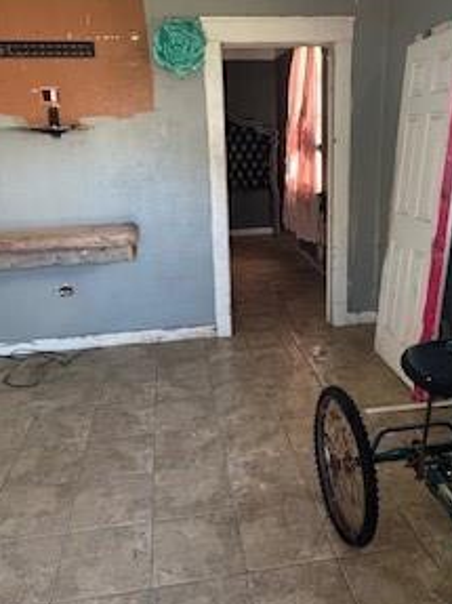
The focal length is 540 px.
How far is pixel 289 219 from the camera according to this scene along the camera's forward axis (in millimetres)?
6658

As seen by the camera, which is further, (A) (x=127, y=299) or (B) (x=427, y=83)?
(A) (x=127, y=299)

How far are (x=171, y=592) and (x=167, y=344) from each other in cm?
217

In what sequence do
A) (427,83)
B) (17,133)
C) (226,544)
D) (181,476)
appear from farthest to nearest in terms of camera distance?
(17,133)
(427,83)
(181,476)
(226,544)

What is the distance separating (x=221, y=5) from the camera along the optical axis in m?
3.34

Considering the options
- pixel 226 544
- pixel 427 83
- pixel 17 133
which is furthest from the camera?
pixel 17 133

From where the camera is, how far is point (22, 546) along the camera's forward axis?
2094 millimetres

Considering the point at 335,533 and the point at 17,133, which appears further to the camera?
the point at 17,133

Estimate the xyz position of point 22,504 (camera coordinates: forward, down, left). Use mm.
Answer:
(2334, 826, 831)

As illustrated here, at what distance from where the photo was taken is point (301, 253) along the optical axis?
20.3 ft

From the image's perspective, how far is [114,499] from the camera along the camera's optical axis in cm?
231

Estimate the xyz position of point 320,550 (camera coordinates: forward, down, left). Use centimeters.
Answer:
(196, 88, -35)

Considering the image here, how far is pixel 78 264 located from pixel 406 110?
2281 millimetres

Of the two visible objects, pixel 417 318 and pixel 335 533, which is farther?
pixel 417 318

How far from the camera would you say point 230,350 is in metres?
3.73

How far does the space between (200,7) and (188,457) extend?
8.76 ft

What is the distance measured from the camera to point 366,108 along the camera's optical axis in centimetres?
361

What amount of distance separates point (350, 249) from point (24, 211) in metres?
2.25

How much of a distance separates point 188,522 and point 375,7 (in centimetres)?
328

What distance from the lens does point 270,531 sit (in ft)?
6.77

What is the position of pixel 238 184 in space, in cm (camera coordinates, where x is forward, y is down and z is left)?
(728, -161, -19)

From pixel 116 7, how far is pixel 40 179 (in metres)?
1.16

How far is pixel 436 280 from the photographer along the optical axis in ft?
9.17
